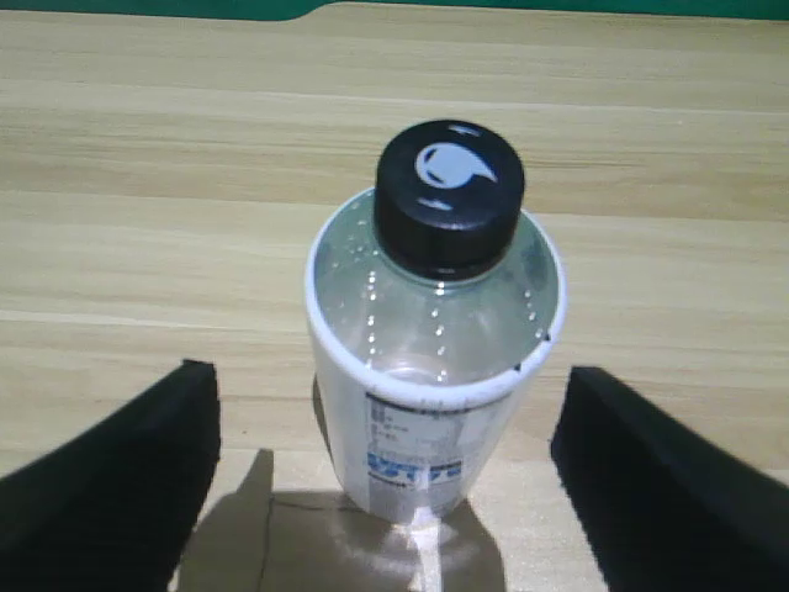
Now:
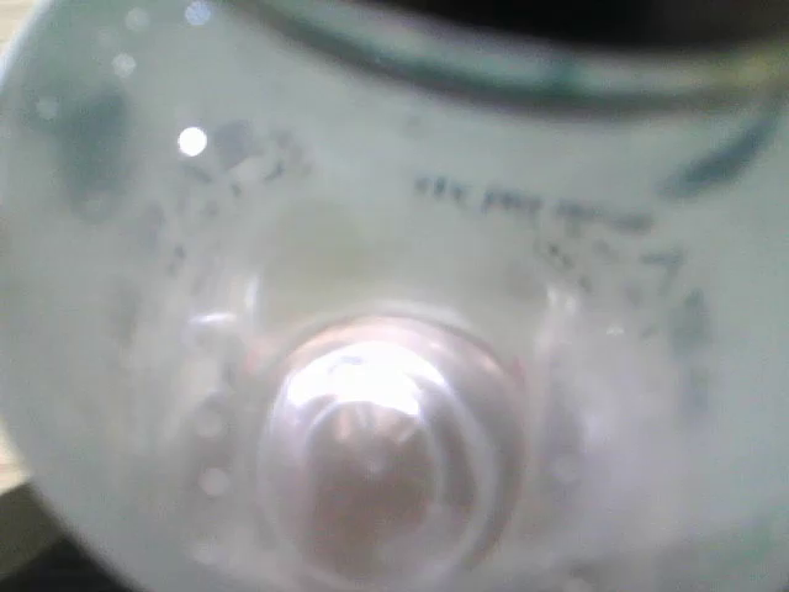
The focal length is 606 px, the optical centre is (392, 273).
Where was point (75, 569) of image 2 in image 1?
on the gripper
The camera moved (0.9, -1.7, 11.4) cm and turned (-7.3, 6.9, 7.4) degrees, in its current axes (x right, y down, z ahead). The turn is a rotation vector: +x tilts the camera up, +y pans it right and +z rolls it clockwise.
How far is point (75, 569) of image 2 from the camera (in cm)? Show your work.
Same point in image 1: it moves with the camera, so can't triangulate
Depth ≈ 6.3 cm
